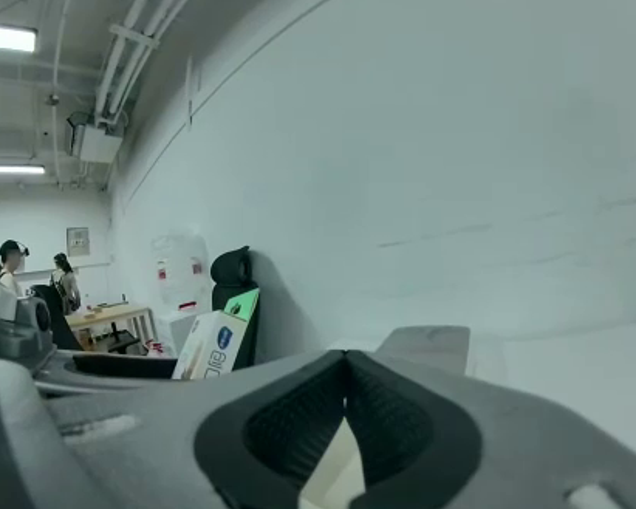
> Of the spot at <203, 170> and the spot at <503, 87>, which is a longer way from the camera?
the spot at <203, 170>
> Can you tell how far the spot at <174, 135> is from the camera? A rough figure will do. Say it as you would aloud.
five feet
> Camera-to-spot at <209, 181> range? A rough figure will do. Say it as you would aloud.
four feet
> which one is more distant the spot at <322, 175> or the spot at <188, 187>
the spot at <188, 187>
> Not the pixel distance, the real one: how far is the spot at <174, 135> from the spot at <209, 181>? A rough figure will do. Say it as you would aloud.
three feet
> Distance, the spot at <328, 155> to the spot at <203, 170>? A rough figure will do. Say it as you would aloud.
three feet
